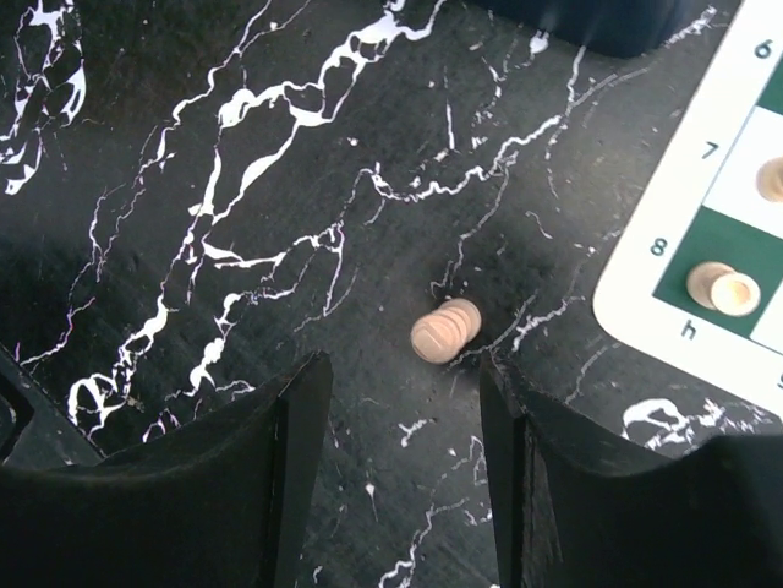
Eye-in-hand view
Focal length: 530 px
Prompt: What's the actual width across the small cream pawn located at x=721, y=288?
Response: That'd be about 1.4 centimetres.

Prompt: How far off is the small cream pawn located at x=721, y=288 from whoever took this picture?
Response: Its depth is about 16.4 centimetres.

